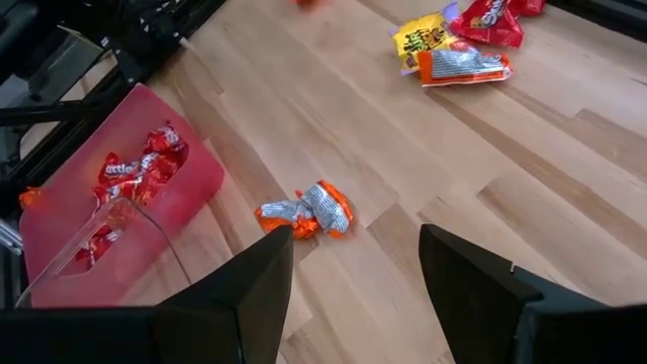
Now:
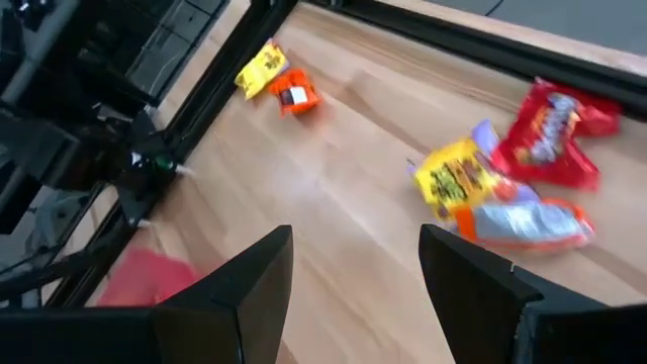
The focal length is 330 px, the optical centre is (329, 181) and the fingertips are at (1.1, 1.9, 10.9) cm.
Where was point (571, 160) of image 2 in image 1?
[507, 22]
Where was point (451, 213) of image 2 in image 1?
[416, 61]
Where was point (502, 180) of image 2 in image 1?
[457, 40]
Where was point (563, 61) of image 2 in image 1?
out of view
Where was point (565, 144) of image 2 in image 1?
[505, 10]
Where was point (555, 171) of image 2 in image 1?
[494, 31]
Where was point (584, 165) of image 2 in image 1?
[515, 26]
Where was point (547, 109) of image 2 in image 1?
out of view
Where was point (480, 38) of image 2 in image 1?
out of view
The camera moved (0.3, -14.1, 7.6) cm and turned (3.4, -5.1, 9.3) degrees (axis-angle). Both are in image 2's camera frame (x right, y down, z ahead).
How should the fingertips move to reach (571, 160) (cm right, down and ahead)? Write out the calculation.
Match in image 1: (507, 22)
Lens distortion: small
With the camera's turn undone = (507, 22) rotated by (-3.4, 5.1, -9.3) degrees = (513, 9)
Parallax in y = 9 - 160 = -151 px
Pixels from centre = 9 - 181 = -172 px
Depth = (focal length * move down - pixels from centre * move ahead) / parallax = (330 * (-14.1) - (-172) * 7.6) / (-151) = (-4653 - (-1307.2)) / (-151) = -3345.8 / (-151) = 22.2 cm
Right of the camera ≈ 16.5 cm
Down from the camera ≈ -1.5 cm
Offset = (right, down, depth) - fingertips = (16.5, -1.5, 22.2) - (1.1, 1.9, 10.9) = (15.4, -3.4, 11.3) cm
Between the fingers? no
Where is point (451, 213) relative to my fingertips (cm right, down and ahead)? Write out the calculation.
Match in image 1: (416, 61)
Lens distortion: small
With the camera's turn undone = (416, 61) rotated by (-3.4, 5.1, -9.3) degrees = (427, 65)
Parallax in y = 65 - 213 = -148 px
Pixels from centre = 65 - 181 = -116 px
Depth = (focal length * move down - pixels from centre * move ahead) / parallax = (330 * (-14.1) - (-116) * 7.6) / (-148) = (-4653 - (-881.6)) / (-148) = -3771.4 / (-148) = 25.5 cm
Right of the camera = (x - centre x) * depth / focal length = (451 - 329) * 25.5 / 330 = 9.4 cm
Down from the camera = (y - centre y) * depth / focal length = (213 - 181) * 25.5 / 330 = 2.5 cm
Offset = (right, down, depth) - fingertips = (9.4, 2.5, 25.5) - (1.1, 1.9, 10.9) = (8.3, 0.6, 14.6) cm
Between the fingers? no
